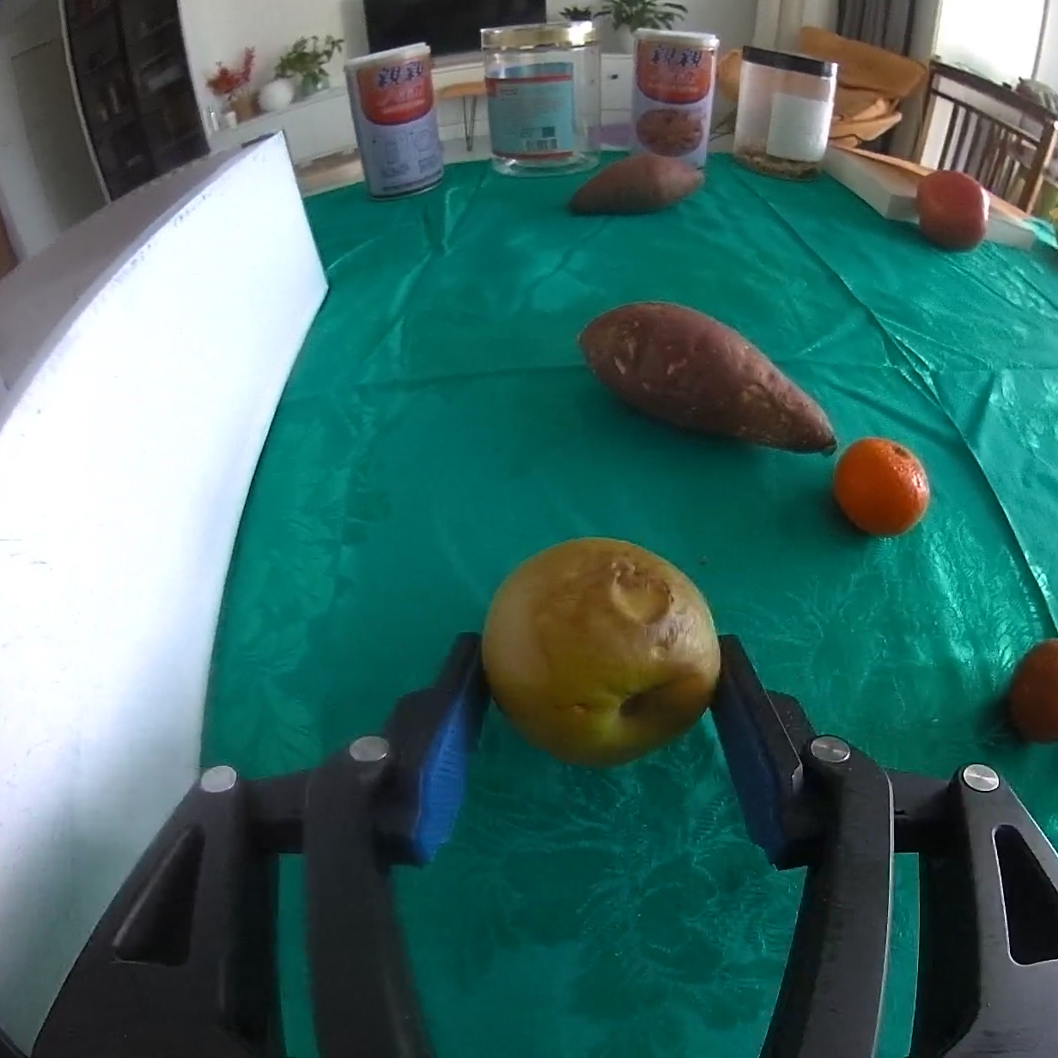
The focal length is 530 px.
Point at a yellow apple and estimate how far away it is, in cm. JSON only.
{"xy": [599, 641], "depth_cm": 9.6}
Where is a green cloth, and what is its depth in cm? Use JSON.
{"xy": [590, 912], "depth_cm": 9.9}
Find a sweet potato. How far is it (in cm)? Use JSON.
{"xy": [680, 366], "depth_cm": 16.3}
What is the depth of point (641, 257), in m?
0.263
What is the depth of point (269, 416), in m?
0.190
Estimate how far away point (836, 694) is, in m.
0.130
